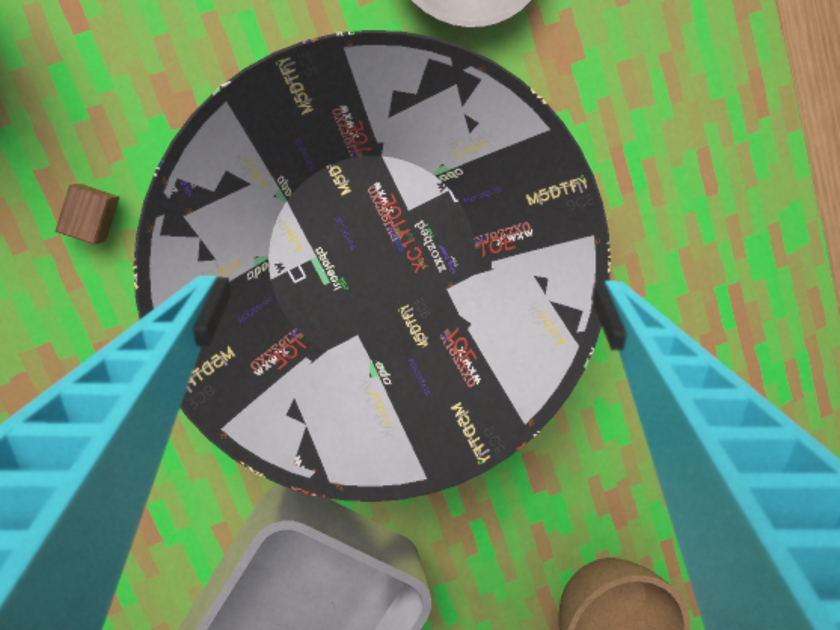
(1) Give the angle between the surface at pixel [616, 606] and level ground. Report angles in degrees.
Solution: 0
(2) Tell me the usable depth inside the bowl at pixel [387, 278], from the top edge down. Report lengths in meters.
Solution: 0.06
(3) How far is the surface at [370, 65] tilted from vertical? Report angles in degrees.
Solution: 39
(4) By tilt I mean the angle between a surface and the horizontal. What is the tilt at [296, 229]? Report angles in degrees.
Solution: 0
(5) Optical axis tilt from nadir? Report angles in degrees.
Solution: 15
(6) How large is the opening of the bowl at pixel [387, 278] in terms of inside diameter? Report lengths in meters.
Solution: 0.22
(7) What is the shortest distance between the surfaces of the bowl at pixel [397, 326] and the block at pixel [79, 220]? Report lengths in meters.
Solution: 0.05
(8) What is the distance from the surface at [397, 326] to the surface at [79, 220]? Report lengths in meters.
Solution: 0.17
